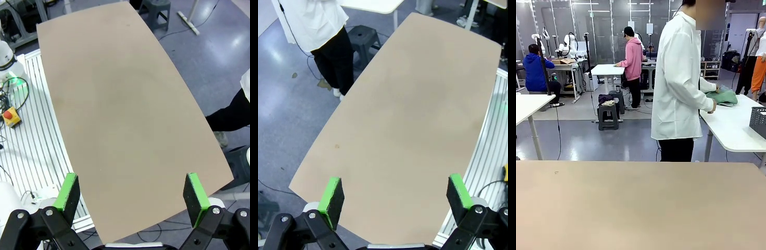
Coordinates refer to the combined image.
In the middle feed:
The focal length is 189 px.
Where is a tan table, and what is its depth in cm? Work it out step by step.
Position in the image: (406, 131)
Edge pixels: (346, 96), (469, 161)
Size in the image = √((469 − 346)² + (161 − 96)²) = 139 px
Physical size ≈ 59.0 cm
Distance from the camera = focal length × physical size ÷ size in the image = 189 × 59.0 ÷ 139 = 80.2 cm
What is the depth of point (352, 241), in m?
1.355
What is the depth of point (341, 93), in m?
1.733
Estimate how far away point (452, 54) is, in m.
0.898
